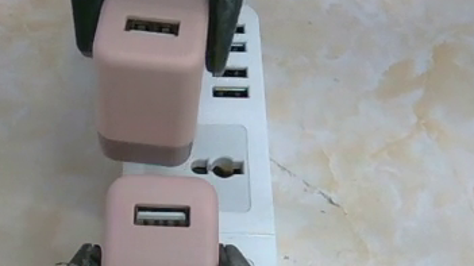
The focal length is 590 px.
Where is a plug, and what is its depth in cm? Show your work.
Location: (149, 49)
Opposite edges: (93, 48), (204, 59)
Apparent size = sqrt((204 - 93)^2 + (59 - 48)^2) = 112 px
Physical size: about 2.5 cm
Depth = focal length * physical size / apparent size = 590 * 2.5 / 112 = 13.2 cm
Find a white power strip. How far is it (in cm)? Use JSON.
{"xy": [228, 158], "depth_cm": 19.2}
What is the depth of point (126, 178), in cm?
13.4
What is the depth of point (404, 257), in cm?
21.2
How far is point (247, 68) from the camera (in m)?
0.21
